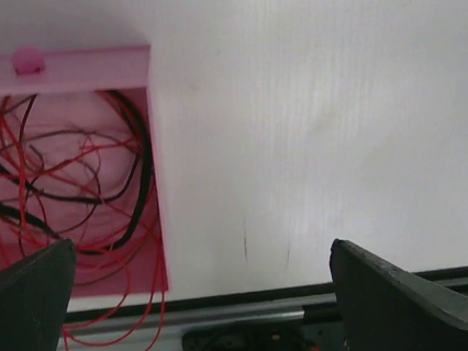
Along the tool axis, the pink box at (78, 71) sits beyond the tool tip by 13.5 cm.
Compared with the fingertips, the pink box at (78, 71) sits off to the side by 7.3 cm to the left.
